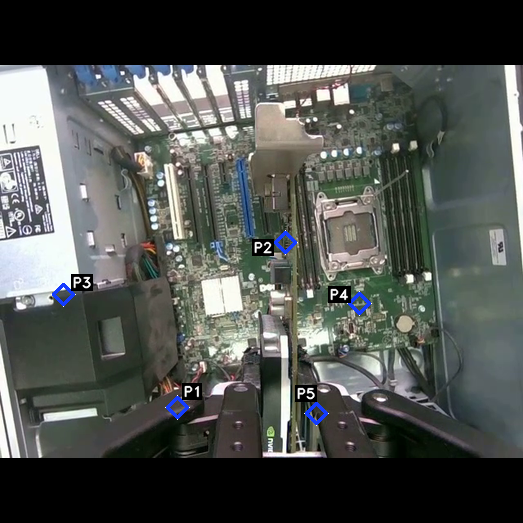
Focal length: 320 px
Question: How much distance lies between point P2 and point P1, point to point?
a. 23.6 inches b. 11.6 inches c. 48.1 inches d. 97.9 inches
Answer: b

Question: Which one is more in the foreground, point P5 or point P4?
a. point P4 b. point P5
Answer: b

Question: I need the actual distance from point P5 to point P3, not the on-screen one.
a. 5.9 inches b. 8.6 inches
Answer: b

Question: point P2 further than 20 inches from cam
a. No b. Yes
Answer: a

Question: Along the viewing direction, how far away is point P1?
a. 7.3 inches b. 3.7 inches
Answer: b

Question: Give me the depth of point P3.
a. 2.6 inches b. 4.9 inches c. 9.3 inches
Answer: c

